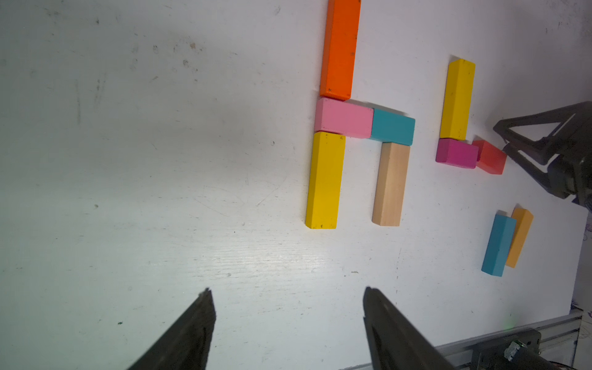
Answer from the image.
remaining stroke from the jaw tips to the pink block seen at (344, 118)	0.143 metres
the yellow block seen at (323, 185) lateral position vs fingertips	right: 0.030 metres
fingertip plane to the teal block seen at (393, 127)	0.162 metres
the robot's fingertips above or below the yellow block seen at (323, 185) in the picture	below
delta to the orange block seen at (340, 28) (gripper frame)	right: 0.044 metres; up: 0.121 metres; forward: 0.170 metres
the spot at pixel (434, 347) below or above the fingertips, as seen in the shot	below
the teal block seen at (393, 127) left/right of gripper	right
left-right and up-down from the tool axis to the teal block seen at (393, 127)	right: 0.108 metres; up: 0.036 metres
